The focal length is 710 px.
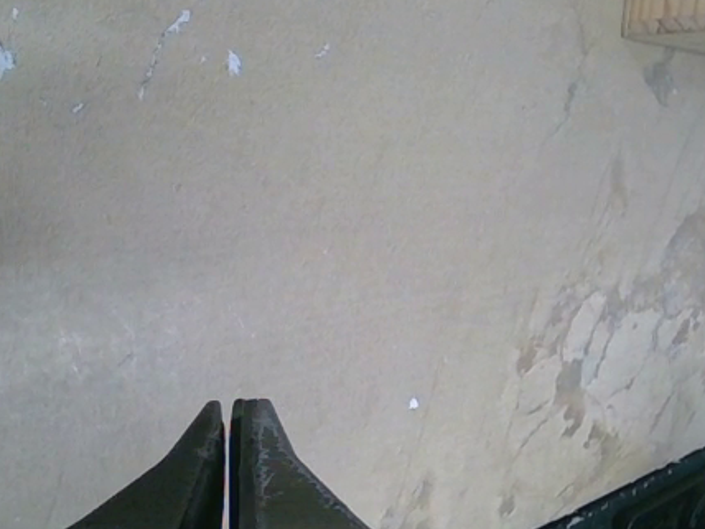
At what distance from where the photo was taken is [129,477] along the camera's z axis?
222 mm

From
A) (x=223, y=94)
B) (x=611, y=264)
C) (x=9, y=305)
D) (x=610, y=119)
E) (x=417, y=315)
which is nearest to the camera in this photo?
(x=9, y=305)

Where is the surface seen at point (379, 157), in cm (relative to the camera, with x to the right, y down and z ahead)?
(0.9, -4.0, 27.3)

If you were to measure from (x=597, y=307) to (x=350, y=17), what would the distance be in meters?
0.228

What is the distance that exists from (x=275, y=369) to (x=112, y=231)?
8.2 centimetres

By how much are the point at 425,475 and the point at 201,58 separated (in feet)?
0.690

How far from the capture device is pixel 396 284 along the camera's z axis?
0.954 feet

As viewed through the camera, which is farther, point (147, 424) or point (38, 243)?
point (147, 424)

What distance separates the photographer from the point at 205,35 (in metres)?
0.215

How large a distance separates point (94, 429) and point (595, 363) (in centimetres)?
29.5

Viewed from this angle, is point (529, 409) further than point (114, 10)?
Yes

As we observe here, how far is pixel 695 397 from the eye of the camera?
20.28 inches

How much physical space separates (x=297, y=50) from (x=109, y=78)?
6.8 centimetres

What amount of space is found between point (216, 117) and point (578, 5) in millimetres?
201

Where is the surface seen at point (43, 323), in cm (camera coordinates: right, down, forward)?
(-8.9, 1.7, 19.5)

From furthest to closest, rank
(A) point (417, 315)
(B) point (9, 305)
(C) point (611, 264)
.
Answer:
(C) point (611, 264)
(A) point (417, 315)
(B) point (9, 305)

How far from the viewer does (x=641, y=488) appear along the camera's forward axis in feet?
1.558

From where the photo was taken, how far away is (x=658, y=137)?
0.411 meters

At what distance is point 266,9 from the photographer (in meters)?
0.228

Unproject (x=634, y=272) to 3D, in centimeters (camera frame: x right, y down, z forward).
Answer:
(16.0, 0.5, 42.2)

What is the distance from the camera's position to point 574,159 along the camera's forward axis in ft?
1.179

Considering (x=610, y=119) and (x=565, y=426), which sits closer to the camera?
(x=610, y=119)

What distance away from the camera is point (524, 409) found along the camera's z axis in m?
0.372
